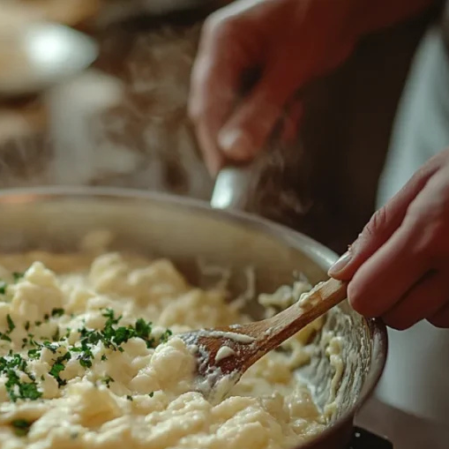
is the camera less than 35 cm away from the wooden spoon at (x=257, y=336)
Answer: no
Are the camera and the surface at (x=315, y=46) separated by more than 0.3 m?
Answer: yes
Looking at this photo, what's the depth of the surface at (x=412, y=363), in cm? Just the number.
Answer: 79.9
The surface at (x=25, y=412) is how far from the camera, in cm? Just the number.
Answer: 56.6
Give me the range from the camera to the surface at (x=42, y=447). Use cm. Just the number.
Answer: 54.3
